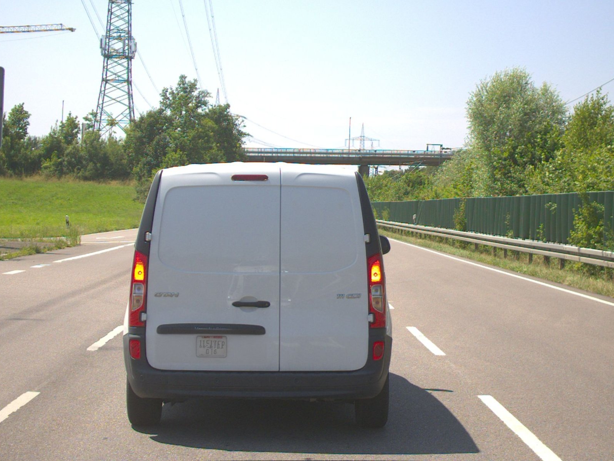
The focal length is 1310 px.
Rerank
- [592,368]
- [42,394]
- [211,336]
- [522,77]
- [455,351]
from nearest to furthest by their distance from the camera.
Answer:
[211,336] → [42,394] → [592,368] → [455,351] → [522,77]

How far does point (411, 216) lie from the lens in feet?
245

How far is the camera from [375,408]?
854 cm

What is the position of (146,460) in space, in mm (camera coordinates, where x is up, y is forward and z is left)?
(-1366, 7867, 957)

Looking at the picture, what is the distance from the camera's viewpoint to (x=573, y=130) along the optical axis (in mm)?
55864

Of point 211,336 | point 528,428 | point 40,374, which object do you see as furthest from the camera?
point 40,374

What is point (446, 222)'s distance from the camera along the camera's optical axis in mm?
57604

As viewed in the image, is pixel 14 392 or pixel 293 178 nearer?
pixel 293 178

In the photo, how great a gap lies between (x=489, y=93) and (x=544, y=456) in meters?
48.8

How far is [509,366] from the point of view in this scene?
41.4 ft

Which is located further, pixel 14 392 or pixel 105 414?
pixel 14 392

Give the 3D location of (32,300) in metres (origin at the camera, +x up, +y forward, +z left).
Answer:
(-1.05, 19.96, 4.18)

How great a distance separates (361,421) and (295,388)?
0.54 metres

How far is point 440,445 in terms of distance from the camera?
841 centimetres

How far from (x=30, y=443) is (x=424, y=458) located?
252 cm

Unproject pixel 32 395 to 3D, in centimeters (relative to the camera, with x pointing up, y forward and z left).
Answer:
(-128, 1030, 215)

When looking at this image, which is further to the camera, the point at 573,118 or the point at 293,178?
the point at 573,118

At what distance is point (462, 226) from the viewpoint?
5198 cm

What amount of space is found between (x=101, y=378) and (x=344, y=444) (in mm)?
3413

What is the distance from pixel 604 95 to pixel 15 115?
20.5 meters

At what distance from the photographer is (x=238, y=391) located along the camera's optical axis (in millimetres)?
8190

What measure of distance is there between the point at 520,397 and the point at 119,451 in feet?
11.9

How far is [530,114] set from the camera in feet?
176
